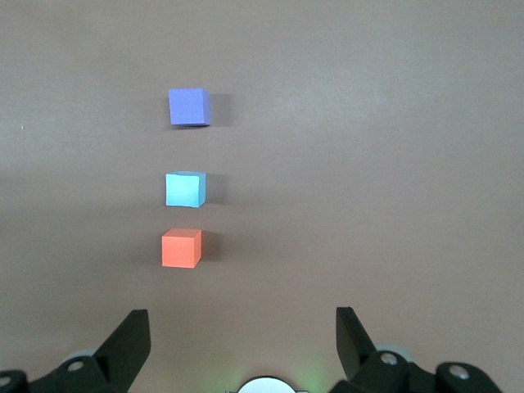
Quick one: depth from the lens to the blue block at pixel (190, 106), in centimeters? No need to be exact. 55 cm or so.
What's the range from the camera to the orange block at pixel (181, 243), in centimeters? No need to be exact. Approximately 60 cm.
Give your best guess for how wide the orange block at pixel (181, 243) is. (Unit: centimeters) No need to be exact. That'd be about 7 cm.
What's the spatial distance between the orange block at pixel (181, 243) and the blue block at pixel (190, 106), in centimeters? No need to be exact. Straight line: 25 cm.
